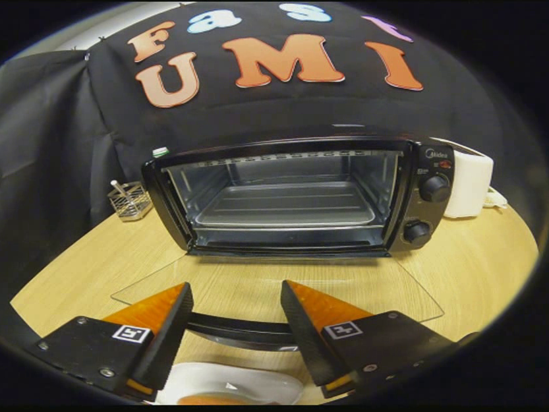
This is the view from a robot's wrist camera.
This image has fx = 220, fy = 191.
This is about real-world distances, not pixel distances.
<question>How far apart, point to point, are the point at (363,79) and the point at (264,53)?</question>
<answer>0.338 metres.</answer>
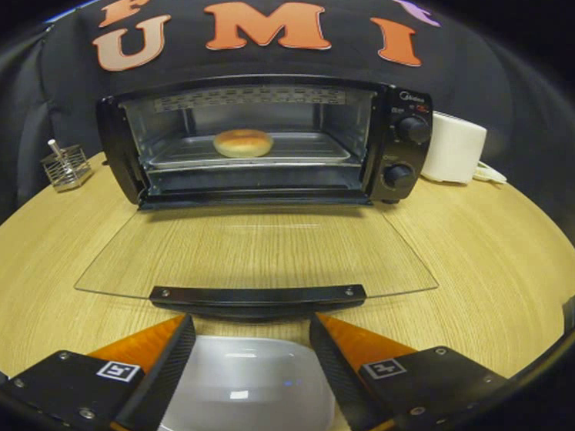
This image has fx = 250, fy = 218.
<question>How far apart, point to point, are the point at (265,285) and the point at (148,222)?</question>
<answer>0.200 metres.</answer>
